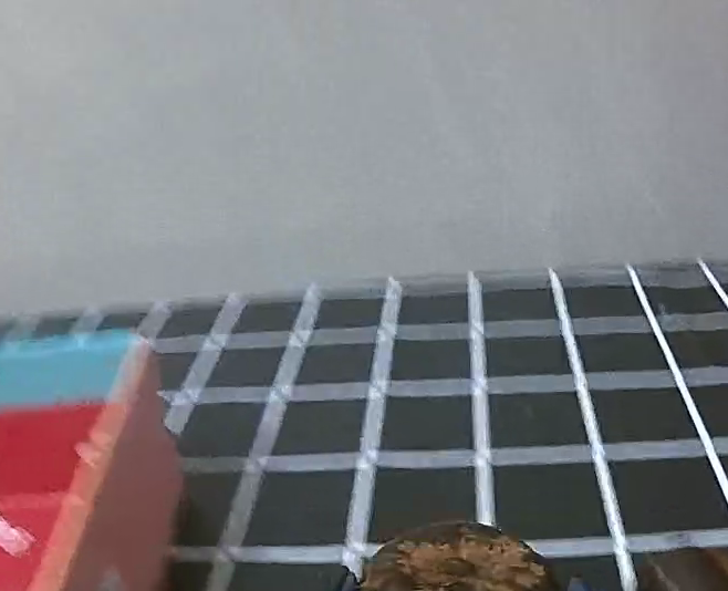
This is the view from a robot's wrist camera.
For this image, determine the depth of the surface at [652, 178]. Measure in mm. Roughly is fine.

407 millimeters

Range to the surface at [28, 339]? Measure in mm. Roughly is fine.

404 millimeters

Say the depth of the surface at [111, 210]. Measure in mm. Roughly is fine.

443 millimeters

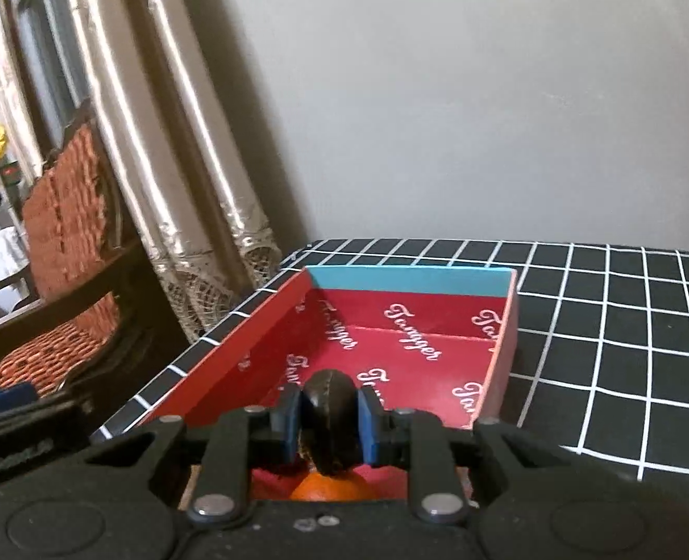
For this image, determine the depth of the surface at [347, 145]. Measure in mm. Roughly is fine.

487 millimeters

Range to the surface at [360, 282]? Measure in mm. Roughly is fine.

294 millimeters

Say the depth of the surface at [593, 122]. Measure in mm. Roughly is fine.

296 millimeters

